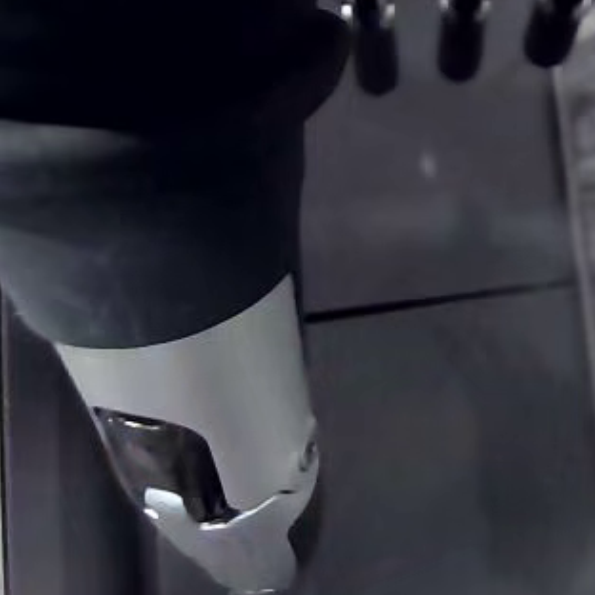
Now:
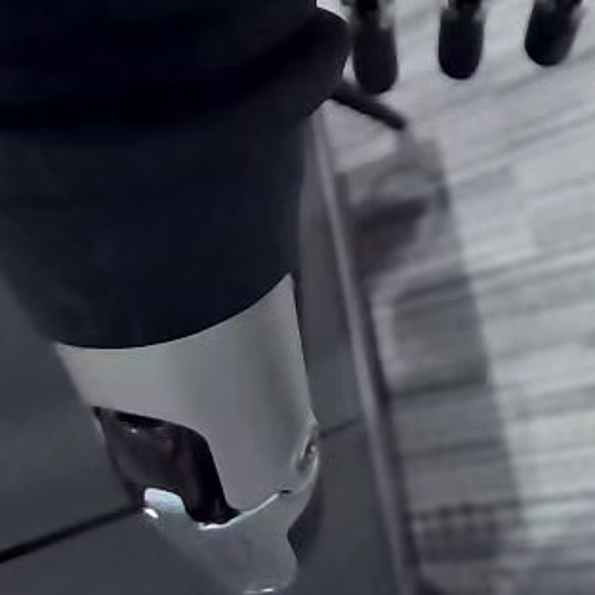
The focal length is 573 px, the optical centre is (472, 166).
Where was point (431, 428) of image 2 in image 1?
out of view
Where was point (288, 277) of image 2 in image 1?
on the gripper
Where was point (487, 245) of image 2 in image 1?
out of view
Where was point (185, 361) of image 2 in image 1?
on the gripper
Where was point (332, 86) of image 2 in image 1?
on the gripper
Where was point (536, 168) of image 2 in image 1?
out of view
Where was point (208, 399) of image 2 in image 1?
on the gripper
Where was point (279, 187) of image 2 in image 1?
on the gripper
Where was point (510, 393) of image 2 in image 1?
out of view
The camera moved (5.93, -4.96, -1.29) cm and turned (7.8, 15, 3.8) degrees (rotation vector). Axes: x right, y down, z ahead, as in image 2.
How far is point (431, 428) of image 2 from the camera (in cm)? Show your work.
In image 1: out of view, so can't triangulate
Depth by eye ≈ 66.1 cm
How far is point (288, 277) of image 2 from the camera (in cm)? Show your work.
In image 1: it moves with the camera, so can't triangulate
Depth by eye ≈ 7.3 cm
